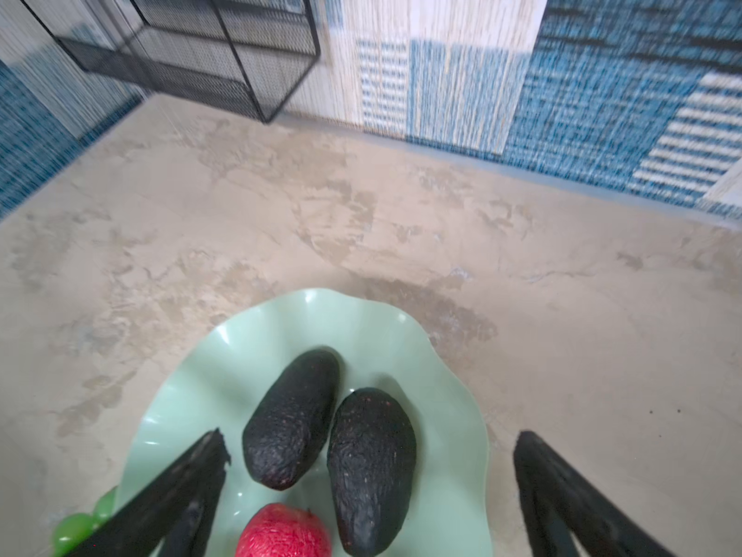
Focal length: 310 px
Would a rule saying the gripper must be to the right of the red apple, in the camera's view, be satisfied? Answer: Yes
Sweeping left in the camera image, does the gripper travel away from or toward the red apple? Answer: Toward
